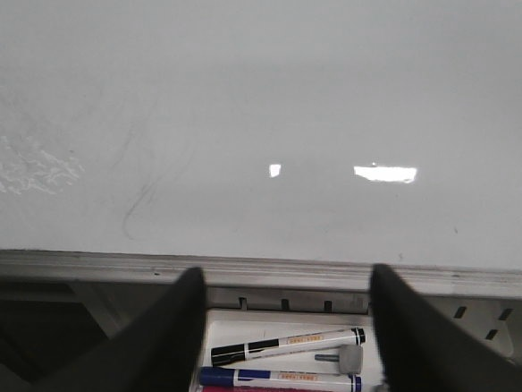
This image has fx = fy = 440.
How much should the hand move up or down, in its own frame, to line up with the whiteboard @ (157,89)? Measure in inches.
0.9 inches up
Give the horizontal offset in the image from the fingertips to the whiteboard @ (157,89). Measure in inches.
3.3 inches left
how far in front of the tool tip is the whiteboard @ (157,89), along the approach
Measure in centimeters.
Approx. 18.7 centimeters
